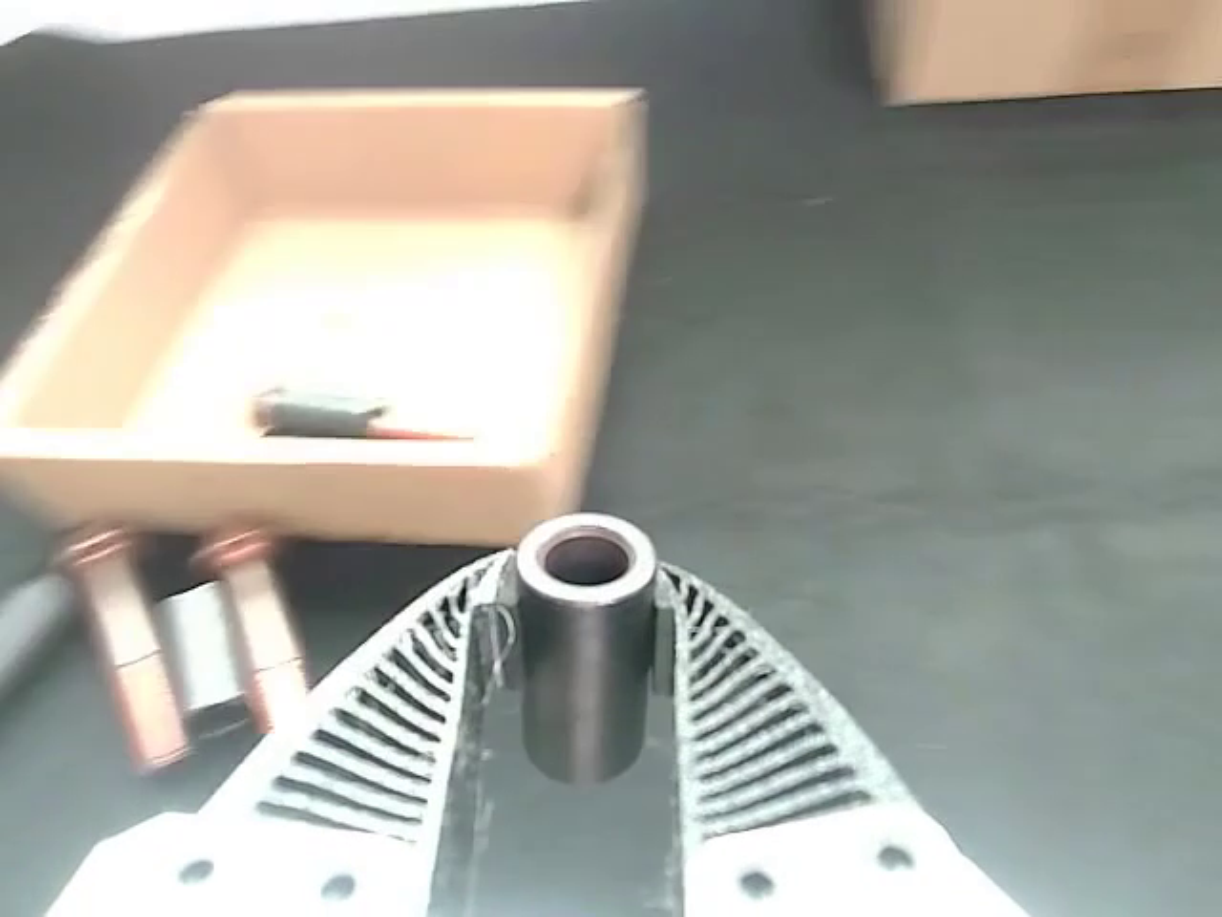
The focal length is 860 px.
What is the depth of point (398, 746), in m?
0.091
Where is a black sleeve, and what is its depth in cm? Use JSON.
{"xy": [583, 640], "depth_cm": 11.3}
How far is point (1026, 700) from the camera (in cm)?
20.3
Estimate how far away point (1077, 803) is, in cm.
18.8
